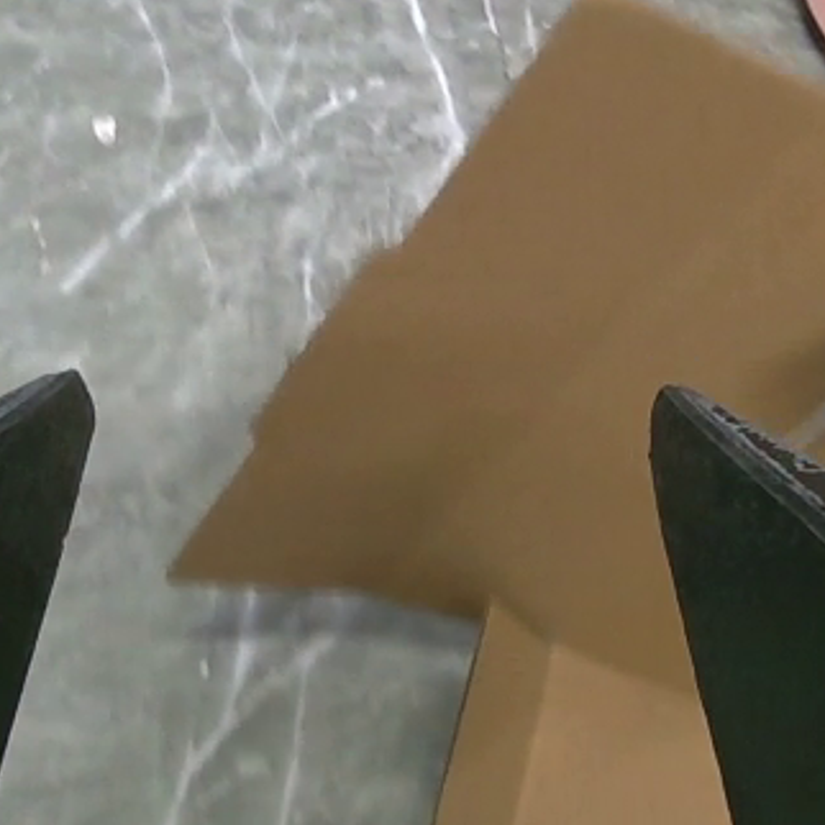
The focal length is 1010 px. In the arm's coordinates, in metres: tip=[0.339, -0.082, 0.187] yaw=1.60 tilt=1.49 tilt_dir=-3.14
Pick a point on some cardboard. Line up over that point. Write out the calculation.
Cardboard: at (677, 213)
Where the gripper would land: (157, 669)
Gap right in the image ≈ 0.062 m
Gap up in the image ≈ 0.053 m
Image right, in the arm's axes = (cos(yaw), sin(yaw)) = (cos(1.60), sin(1.60)) = (-0.029, 1.000)
Image up, in the arm's axes = (-sin(yaw), cos(yaw)) = (-1.000, -0.029)
Move = gap right * image right + gap up * image up = 0.062 * (-0.029, 1.000) + 0.053 * (-1.000, -0.029) = (-0.055, 0.060) m
New position = tip + move = (0.339, -0.082) + (-0.055, 0.060) = (0.284, -0.022) m
Distance to move = sqrt((-0.055)^2 + 0.060^2) = 0.081 m
Lined up already (within 0.02 m)? 0.081 >= 0.02, so no
